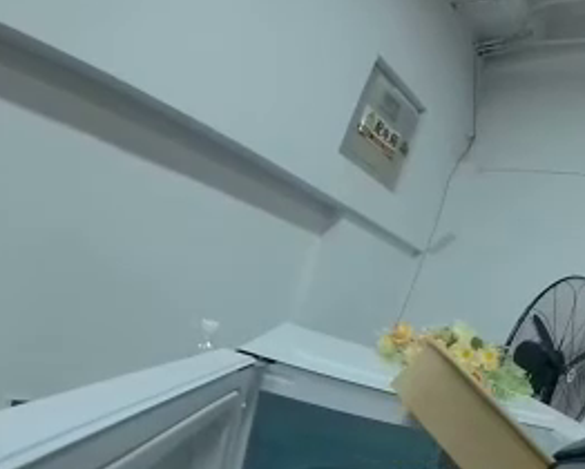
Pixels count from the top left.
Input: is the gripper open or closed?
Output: can't tell from this view
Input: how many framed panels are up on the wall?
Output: one
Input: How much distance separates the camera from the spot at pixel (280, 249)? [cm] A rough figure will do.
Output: 156cm
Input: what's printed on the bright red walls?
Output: the walls aren't red, they're pale white
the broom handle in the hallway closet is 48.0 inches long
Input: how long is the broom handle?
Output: the broom handle is 48.0 inches long.
